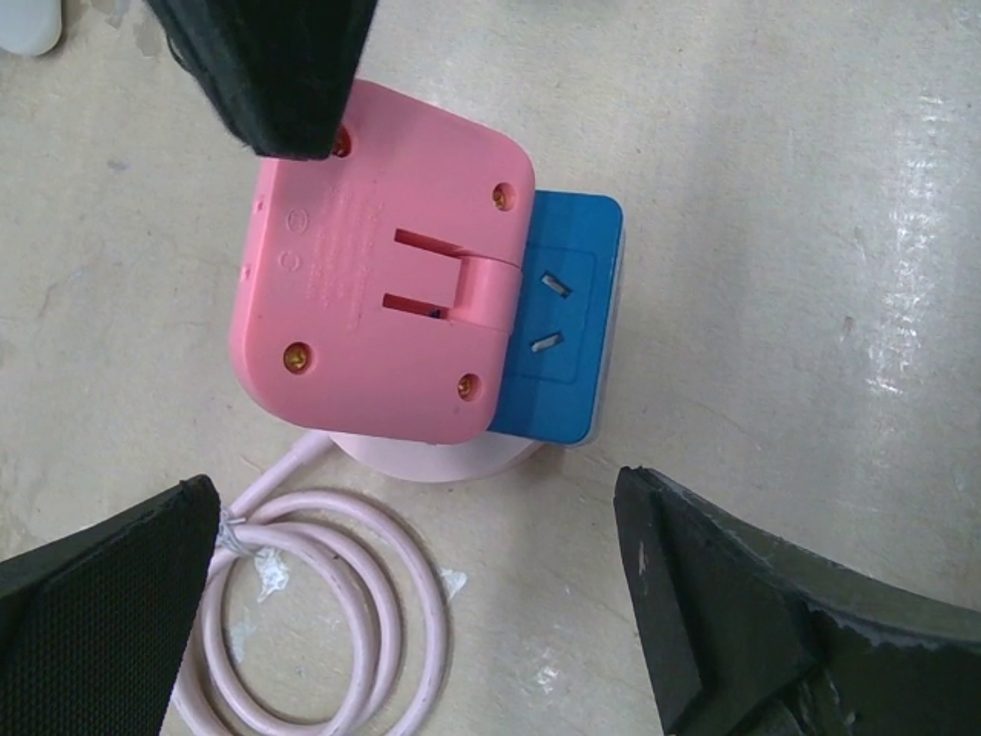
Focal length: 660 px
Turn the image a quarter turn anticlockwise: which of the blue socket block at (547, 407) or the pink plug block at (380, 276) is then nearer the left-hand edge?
the pink plug block
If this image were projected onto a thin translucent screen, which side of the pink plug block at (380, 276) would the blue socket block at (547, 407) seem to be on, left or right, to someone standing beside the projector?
right
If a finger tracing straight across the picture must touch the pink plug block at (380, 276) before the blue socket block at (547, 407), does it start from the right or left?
left
